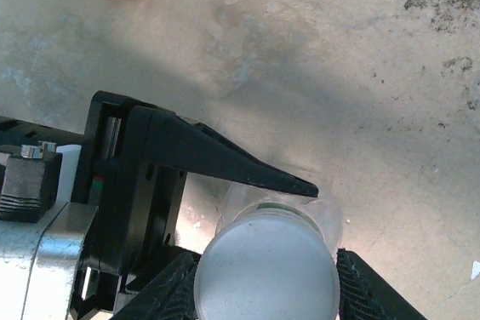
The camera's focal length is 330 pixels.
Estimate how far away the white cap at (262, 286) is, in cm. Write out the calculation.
True size ≈ 3.8 cm
Opposite edges: (195, 286), (338, 286)
Apparent size = 338 - 195 = 143 px
Distance = focal length * true size / apparent size = 330 * 3.8 / 143 = 8.8 cm
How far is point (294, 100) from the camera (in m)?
0.26
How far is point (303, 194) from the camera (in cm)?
15.4
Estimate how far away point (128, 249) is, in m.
0.14
